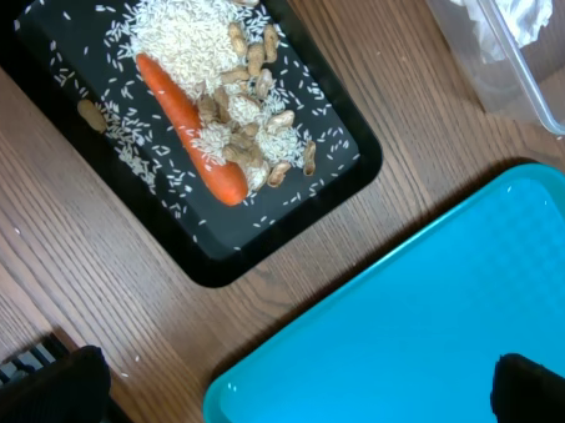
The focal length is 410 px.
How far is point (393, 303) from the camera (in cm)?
39.5
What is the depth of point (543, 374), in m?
0.079
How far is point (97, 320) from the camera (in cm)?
37.7
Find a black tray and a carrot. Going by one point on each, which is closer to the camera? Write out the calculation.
Black tray: at (216, 248), depth ≈ 36.6 cm
Carrot: at (223, 179), depth ≈ 32.3 cm
Depths: 32.3 < 36.6
Answer: carrot
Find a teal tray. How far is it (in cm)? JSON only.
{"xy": [502, 285], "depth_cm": 39.9}
